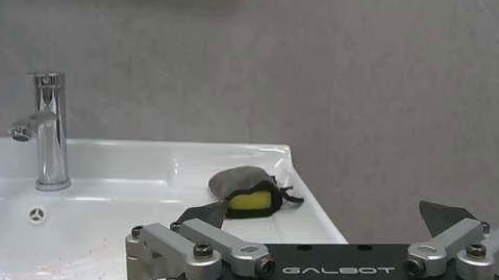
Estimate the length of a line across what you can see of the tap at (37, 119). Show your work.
True size ~ 19.2 cm
Opposite edges: (35, 72), (41, 190)
Apparent size = sqrt((41 - 35)**2 + (190 - 72)**2) = 118 px
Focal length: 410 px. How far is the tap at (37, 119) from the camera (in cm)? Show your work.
Distance from the camera = focal length * true size / apparent size = 410 * 19.2 / 118 = 66.7 cm
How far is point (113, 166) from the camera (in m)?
0.72
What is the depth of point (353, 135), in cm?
83.7
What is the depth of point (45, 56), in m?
0.70
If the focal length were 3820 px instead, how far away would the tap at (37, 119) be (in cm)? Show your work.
Distance from the camera = focal length * true size / apparent size = 3820 * 19.2 / 118 = 621.6 cm
